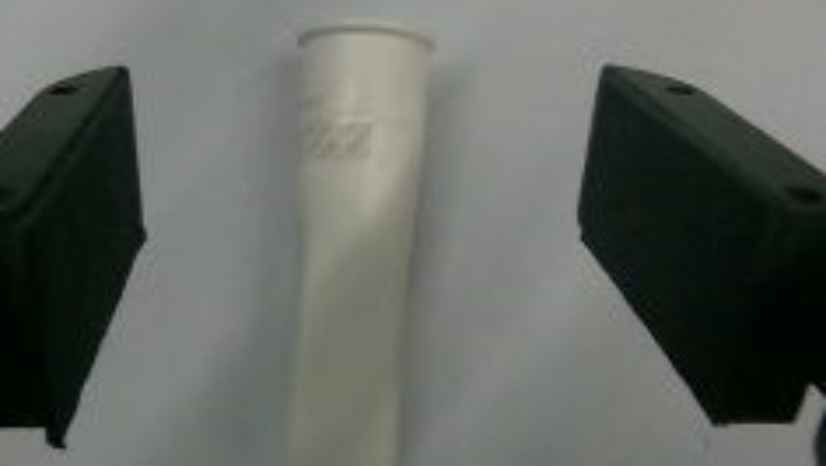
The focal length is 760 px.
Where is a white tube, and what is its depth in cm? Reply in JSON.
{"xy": [365, 57], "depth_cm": 14.2}
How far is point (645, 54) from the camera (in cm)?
16.0
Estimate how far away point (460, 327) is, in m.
0.15
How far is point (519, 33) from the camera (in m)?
0.16
